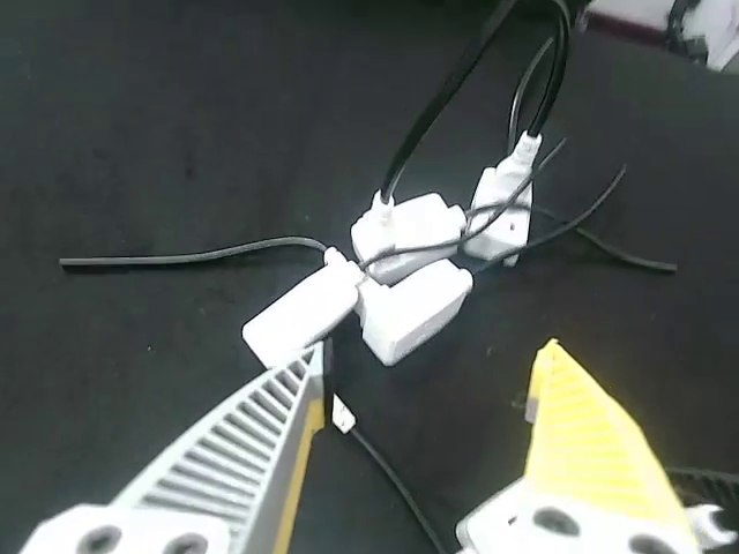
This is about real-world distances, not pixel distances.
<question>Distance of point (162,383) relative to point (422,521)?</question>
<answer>12.0 centimetres.</answer>
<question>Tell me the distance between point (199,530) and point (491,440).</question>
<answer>18.2 centimetres.</answer>
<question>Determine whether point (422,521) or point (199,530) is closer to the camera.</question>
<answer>Point (199,530).</answer>
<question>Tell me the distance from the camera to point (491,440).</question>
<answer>22.9 centimetres.</answer>
